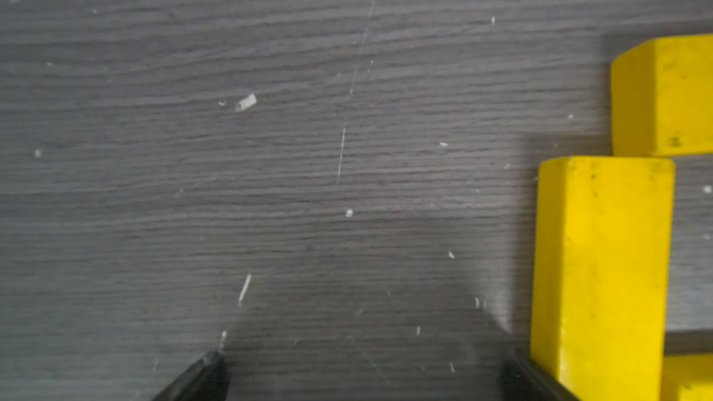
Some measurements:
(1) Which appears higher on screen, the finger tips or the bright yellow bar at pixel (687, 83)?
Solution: The bright yellow bar at pixel (687, 83)
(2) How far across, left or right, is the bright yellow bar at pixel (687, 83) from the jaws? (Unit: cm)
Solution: Right: 8.9 centimetres
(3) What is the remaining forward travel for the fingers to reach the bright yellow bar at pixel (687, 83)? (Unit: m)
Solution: 0.020 metres
